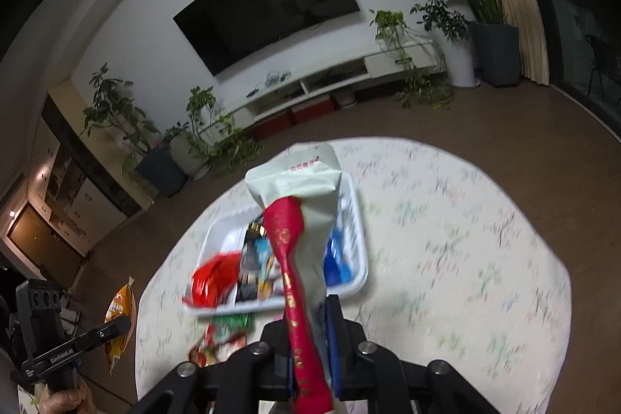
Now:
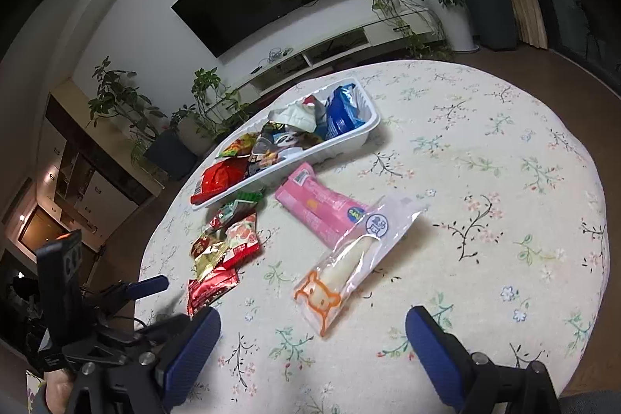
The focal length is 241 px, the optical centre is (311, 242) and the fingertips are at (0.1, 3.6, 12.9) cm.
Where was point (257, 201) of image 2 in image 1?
[246, 326]
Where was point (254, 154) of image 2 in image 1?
[244, 272]
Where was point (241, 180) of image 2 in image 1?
[230, 298]
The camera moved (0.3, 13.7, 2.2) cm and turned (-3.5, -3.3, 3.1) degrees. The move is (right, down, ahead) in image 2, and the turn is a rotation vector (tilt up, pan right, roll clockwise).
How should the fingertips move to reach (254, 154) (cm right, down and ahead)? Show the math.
Match in image 1: (244, 272)
Lens distortion: small
Without the rotation = (244, 272) rotated by (3.5, 3.3, -3.1) degrees = (260, 260)
Parallax in y = 260 - 154 = 106 px
Pixels from centre = 260 - 242 = 18 px
Depth = (focal length * move down - pixels from centre * move ahead) / parallax = (241 * 13.7 - 18 * 2.2) / 106 = (3301.7 - 39.6) / 106 = 3262.1 / 106 = 30.8 cm
Right of the camera ≈ -7.8 cm
Down from the camera ≈ -12.1 cm
From the fingertips = (right, down, depth) - fingertips = (-7.8, -12.1, 30.8) - (0.1, 3.6, 12.9) = (-7.9, -15.7, 17.9) cm
Would closing now pinch that exact spot? no
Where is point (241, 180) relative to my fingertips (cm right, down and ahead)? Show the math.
Match in image 1: (230, 298)
Lens distortion: small
Without the rotation = (230, 298) rotated by (3.5, 3.3, -3.1) degrees = (249, 286)
Parallax in y = 286 - 180 = 106 px
Pixels from centre = 286 - 242 = 44 px
Depth = (focal length * move down - pixels from centre * move ahead) / parallax = (241 * 13.7 - 44 * 2.2) / 106 = (3301.7 - 96.8) / 106 = 3204.9 / 106 = 30.2 cm
Right of the camera ≈ -9.4 cm
Down from the camera ≈ -8.2 cm
From the fingertips = (right, down, depth) - fingertips = (-9.4, -8.2, 30.2) - (0.1, 3.6, 12.9) = (-9.5, -11.8, 17.3) cm
Would closing now pinch that exact spot? no
